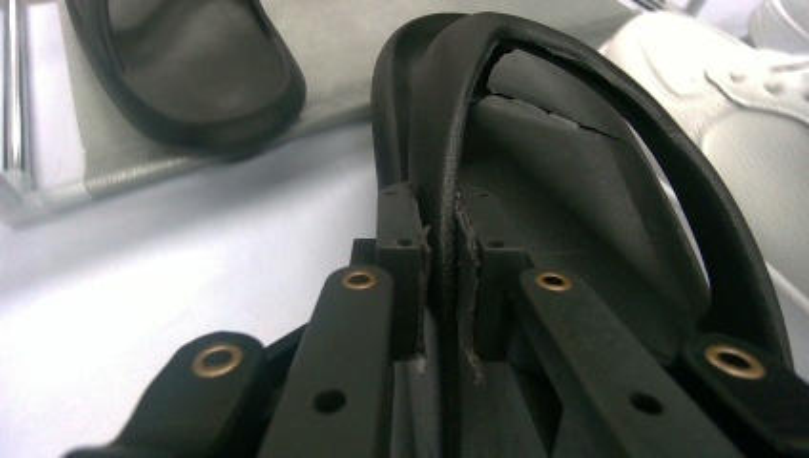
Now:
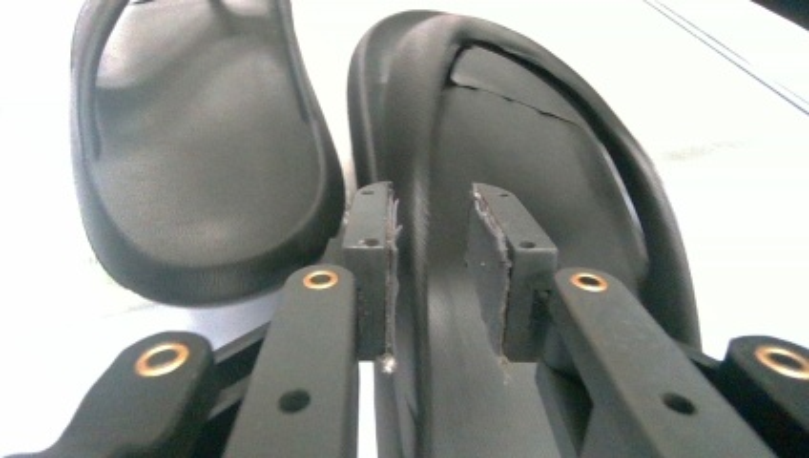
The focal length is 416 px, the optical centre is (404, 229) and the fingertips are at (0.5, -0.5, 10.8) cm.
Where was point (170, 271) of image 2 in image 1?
[196, 128]
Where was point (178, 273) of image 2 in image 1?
[201, 128]
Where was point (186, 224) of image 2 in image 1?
[199, 102]
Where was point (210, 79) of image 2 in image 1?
[188, 18]
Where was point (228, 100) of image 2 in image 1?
[205, 30]
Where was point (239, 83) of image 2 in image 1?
[211, 18]
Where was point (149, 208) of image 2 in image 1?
[171, 98]
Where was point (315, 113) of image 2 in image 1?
[275, 32]
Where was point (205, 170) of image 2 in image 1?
[202, 73]
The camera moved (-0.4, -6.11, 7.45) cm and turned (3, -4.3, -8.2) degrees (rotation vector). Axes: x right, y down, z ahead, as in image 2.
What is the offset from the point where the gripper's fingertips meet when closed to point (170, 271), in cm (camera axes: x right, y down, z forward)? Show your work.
Same point in image 1: (196, 128)
Lens distortion: small
Without the rotation = (196, 128) rotated by (-3, 4.3, 8.2) degrees = (250, 129)
Disparity in y = 129 - 271 = -142 px
Pixels from centre = 129 - 229 = -100 px
Depth = (focal length × move down - pixels from centre × move ahead) / disparity = (416 × (-6.11) - (-100) × 7.45) / (-142) = (-2541.76 - (-745)) / (-142) = -1796.76 / (-142) = 12.7 cm
Right of the camera = (x - centre x) × depth / focal length = (170 - 404) × 12.7 / 416 = -7.1 cm
Down from the camera = (y - centre y) × depth / focal length = (271 - 229) × 12.7 / 416 = 1.3 cm
From the fingertips = (right, down, depth) - fingertips = (-7.1, 1.3, 12.7) - (0.5, -0.5, 10.8) = (-7.6, 1.8, 1.9) cm
Is that point where the fingertips would close? no
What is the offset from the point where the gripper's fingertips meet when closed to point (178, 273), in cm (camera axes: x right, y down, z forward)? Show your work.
Same point in image 1: (201, 128)
Lens distortion: small
Without the rotation = (201, 128) rotated by (-3, 4.3, 8.2) degrees = (255, 129)
Disparity in y = 129 - 273 = -144 px
Pixels from centre = 129 - 229 = -100 px
Depth = (focal length × move down - pixels from centre × move ahead) / disparity = (416 × (-6.11) - (-100) × 7.45) / (-144) = (-2541.76 - (-745)) / (-144) = -1796.76 / (-144) = 12.5 cm
Right of the camera = (x - centre x) × depth / focal length = (178 - 404) × 12.5 / 416 = -6.8 cm
Down from the camera = (y - centre y) × depth / focal length = (273 - 229) × 12.5 / 416 = 1.3 cm
From the fingertips = (right, down, depth) - fingertips = (-6.8, 1.3, 12.5) - (0.5, -0.5, 10.8) = (-7.3, 1.8, 1.7) cm
Is that point where the fingertips would close? no
